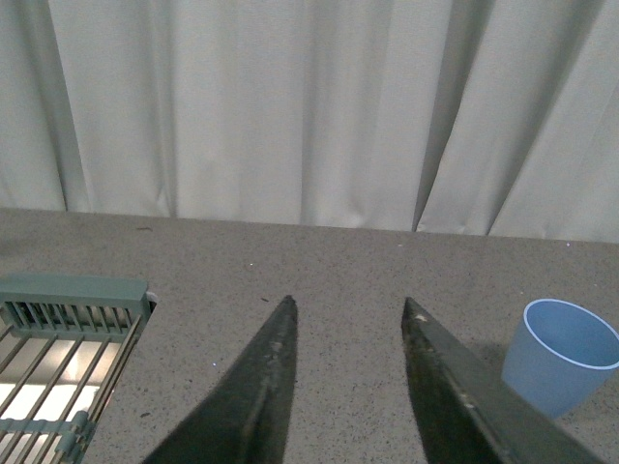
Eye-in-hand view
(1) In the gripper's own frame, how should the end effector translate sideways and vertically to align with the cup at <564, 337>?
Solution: Right by 0.236 metres, down by 0.200 metres.
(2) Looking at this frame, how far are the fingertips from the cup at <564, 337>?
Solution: 0.363 metres.
